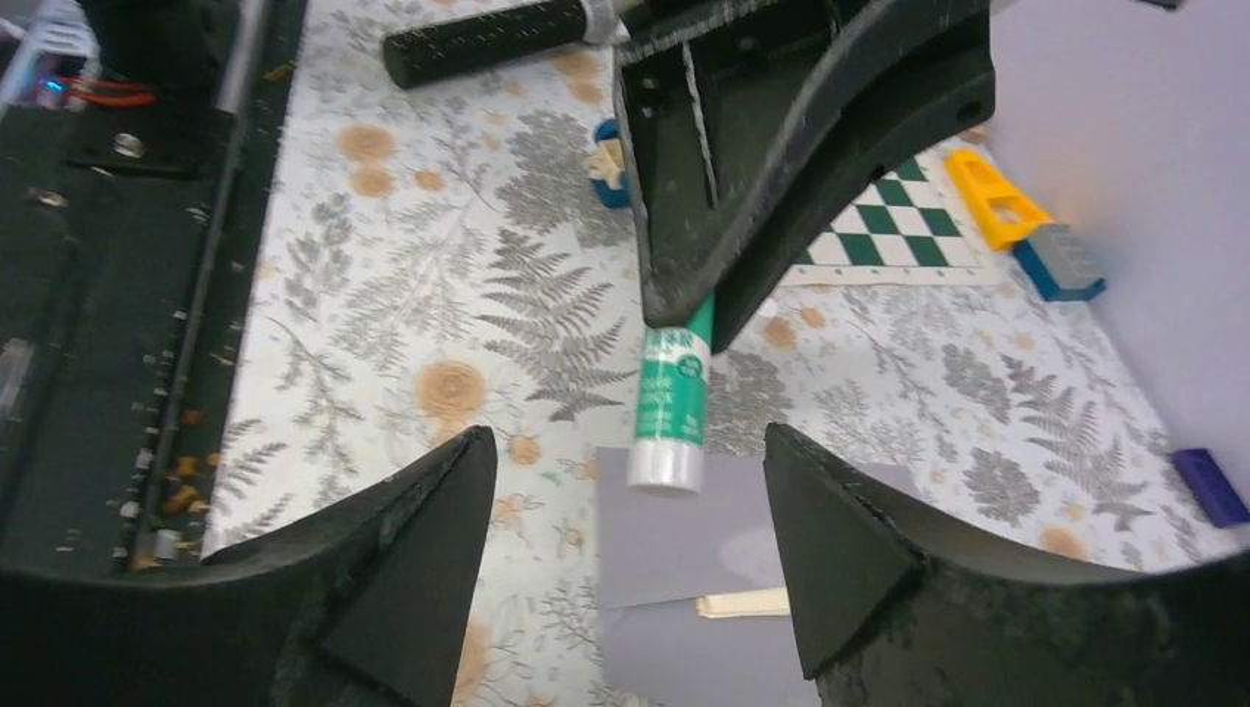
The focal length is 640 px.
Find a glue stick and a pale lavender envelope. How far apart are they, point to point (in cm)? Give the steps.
Glue stick: at (665, 455), depth ≈ 16.0 cm
Pale lavender envelope: at (687, 548), depth ≈ 36.3 cm
Gap in the image plane ≈ 8.6 cm
Depth gap = 36.3 − 16.0 = 20.3 cm
Straight-line distance = √(gap in the image plane² + depth gap²) = √(8.6² + 20.3²) = 22.0 cm
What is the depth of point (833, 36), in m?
0.17
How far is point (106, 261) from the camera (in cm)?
36.0
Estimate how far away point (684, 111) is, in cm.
18.5
